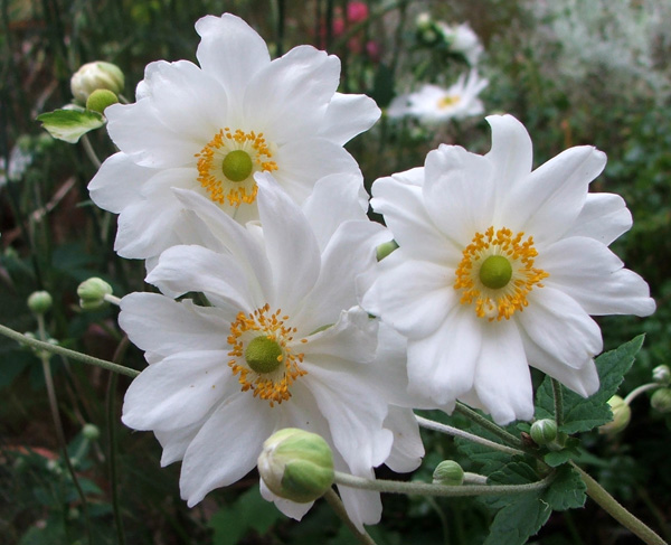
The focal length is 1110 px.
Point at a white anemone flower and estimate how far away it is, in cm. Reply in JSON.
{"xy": [271, 346], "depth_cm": 26.9}
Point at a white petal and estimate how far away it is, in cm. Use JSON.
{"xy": [226, 445], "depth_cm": 26.8}
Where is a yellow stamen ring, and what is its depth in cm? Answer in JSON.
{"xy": [251, 349], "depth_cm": 26.9}
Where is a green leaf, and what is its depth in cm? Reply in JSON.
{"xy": [596, 402], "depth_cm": 28.6}
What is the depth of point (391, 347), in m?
0.26
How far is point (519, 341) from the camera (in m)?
0.26
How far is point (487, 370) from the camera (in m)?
0.26
